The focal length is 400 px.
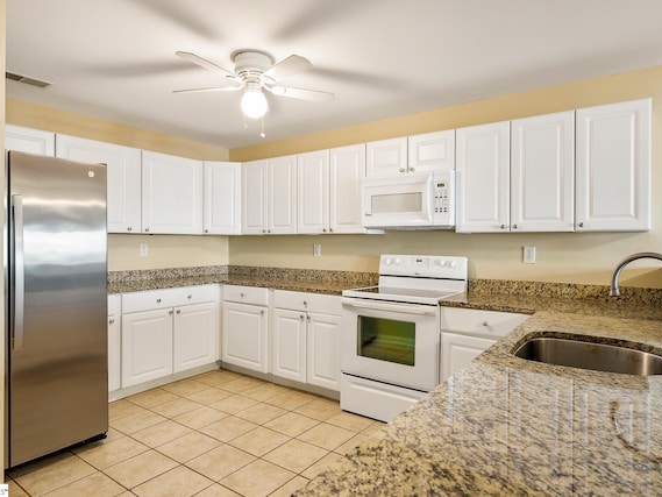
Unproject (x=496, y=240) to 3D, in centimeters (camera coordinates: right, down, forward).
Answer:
(125, -6, 301)

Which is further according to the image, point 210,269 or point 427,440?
point 210,269

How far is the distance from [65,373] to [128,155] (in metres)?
1.91

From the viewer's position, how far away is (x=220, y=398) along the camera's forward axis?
3.31 metres

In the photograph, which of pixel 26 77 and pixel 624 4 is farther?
pixel 26 77

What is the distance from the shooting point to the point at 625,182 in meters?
2.32

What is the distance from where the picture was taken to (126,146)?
12.6 ft

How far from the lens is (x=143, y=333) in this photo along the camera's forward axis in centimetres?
338

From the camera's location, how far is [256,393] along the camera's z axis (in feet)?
11.2

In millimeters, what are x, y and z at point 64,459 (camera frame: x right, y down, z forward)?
(-1580, 1251, 2421)

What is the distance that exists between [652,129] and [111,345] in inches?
160

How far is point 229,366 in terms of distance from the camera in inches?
157

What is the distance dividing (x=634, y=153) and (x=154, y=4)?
8.84 feet

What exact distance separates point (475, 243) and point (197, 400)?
8.37ft

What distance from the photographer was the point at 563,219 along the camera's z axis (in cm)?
251

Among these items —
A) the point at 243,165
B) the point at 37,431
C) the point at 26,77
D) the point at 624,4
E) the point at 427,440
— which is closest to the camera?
the point at 427,440

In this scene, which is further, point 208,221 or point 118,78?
point 208,221

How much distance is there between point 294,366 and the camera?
345 centimetres

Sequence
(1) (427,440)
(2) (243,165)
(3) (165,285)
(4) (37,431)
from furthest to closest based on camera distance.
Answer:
(2) (243,165)
(3) (165,285)
(4) (37,431)
(1) (427,440)

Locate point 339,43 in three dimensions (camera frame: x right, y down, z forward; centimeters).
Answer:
(5, -115, 225)

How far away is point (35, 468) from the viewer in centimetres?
232

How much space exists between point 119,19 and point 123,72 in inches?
27.0

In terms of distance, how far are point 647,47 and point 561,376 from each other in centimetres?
217
